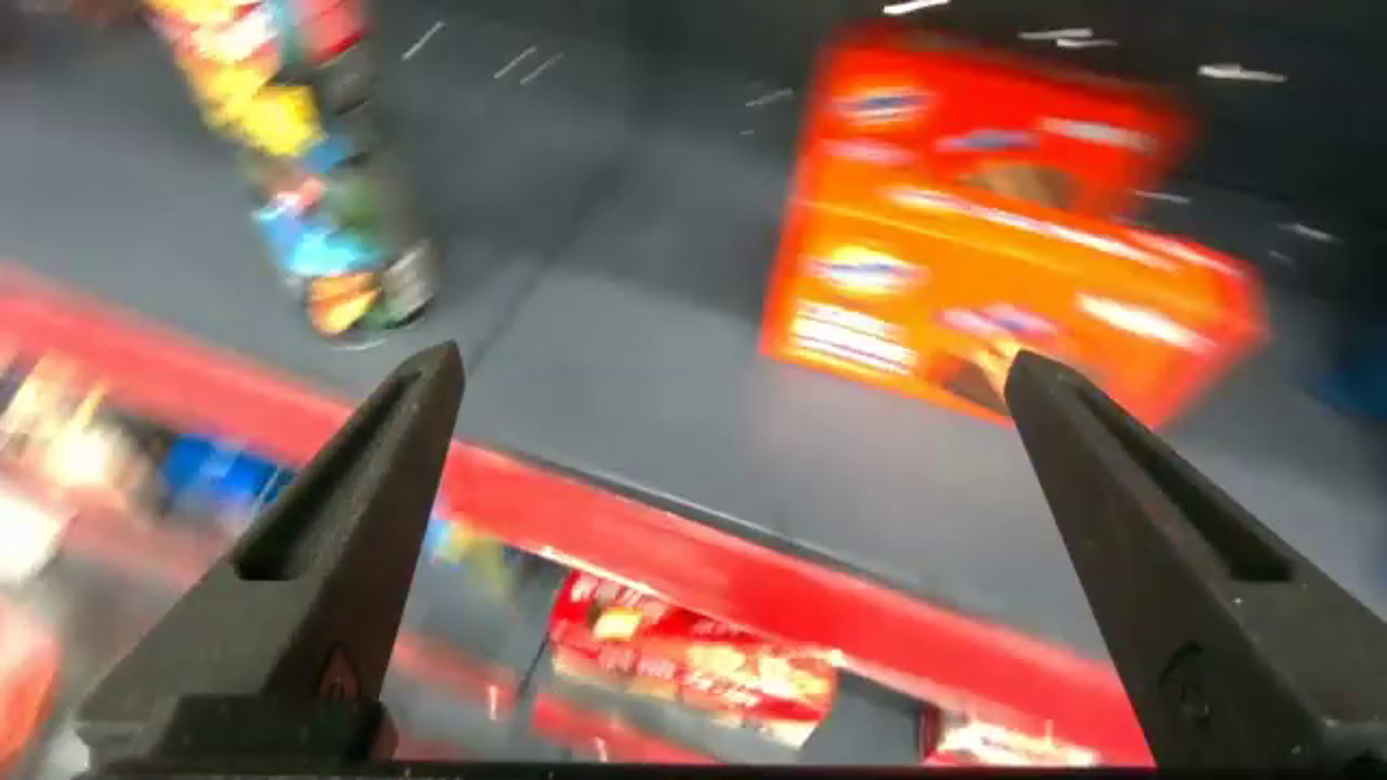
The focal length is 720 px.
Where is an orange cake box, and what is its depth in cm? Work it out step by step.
Position in the image: (638, 646)
Edge pixels: (551, 617), (830, 704)
Apparent size = √((830 - 551)² + (704 - 617)²) = 292 px
Real size ≈ 22.4 cm
Depth = focal length · real size / apparent size = 720 · 22.4 / 292 = 55.2 cm
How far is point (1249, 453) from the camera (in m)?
0.362
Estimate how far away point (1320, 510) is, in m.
0.345
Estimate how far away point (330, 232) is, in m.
0.303
